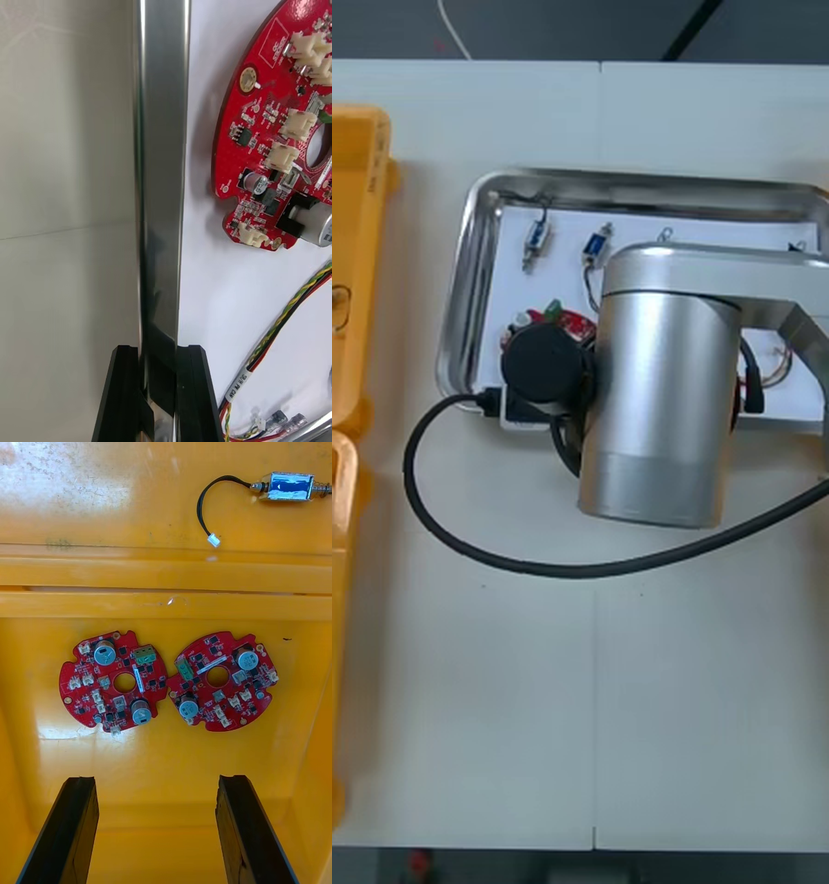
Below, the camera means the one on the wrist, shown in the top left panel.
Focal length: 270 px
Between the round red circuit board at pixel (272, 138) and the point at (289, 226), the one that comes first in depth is the round red circuit board at pixel (272, 138).
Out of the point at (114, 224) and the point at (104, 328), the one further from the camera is the point at (104, 328).
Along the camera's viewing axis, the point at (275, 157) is 12.5 centimetres out.
